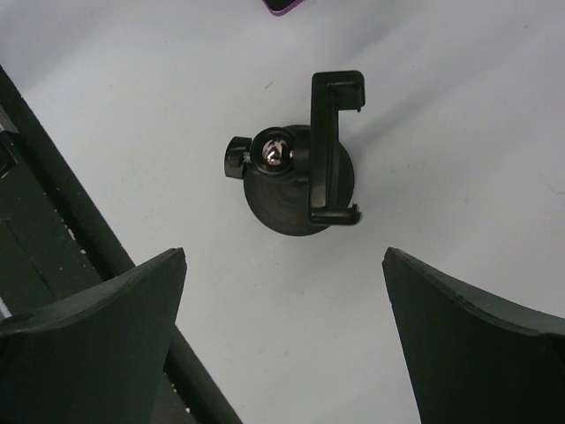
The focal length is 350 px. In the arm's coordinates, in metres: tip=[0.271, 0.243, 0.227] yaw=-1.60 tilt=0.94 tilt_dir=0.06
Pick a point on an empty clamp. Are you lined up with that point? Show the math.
Empty clamp: pixel (331, 150)
Where the gripper would land if it went straight down: (312, 239)
Offset right in the image ≈ 0.021 m
Offset up in the image ≈ 0.050 m
Image right, in the arm's axes = (cos(yaw), sin(yaw)) = (cos(-1.60), sin(-1.60)) = (-0.029, -1.000)
Image up, in the arm's axes = (-sin(yaw), cos(yaw)) = (1.000, -0.029)
Move = offset right × image right + offset up × image up = 0.021 × (-0.029, -1.000) + 0.050 × (1.000, -0.029) = (0.049, -0.022) m
Goal = tip + move = (0.271, 0.243) + (0.049, -0.022) = (0.320, 0.221) m
Length of the move = √(0.049² + (-0.022)²) = 0.054 m
Lined up (within 0.02 m)? 0.054 ≥ 0.02, so no
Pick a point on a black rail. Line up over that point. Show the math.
Black rail: pixel (53, 203)
Where the gripper would land if it went straight down: (312, 239)
Offset right in the image ≈ -0.296 m
Offset up in the image ≈ 0.042 m
Image right, in the arm's axes = (cos(yaw), sin(yaw)) = (cos(-1.60), sin(-1.60)) = (-0.029, -1.000)
Image up, in the arm's axes = (-sin(yaw), cos(yaw)) = (1.000, -0.029)
Move = offset right × image right + offset up × image up = -0.296 × (-0.029, -1.000) + 0.042 × (1.000, -0.029) = (0.051, 0.295) m
Goal = tip + move = (0.271, 0.243) + (0.051, 0.295) = (0.322, 0.538) m
Length of the move = √(0.051² + 0.295²) = 0.299 m
Lined up already (within 0.02 m)? 0.299 ≥ 0.02, so no
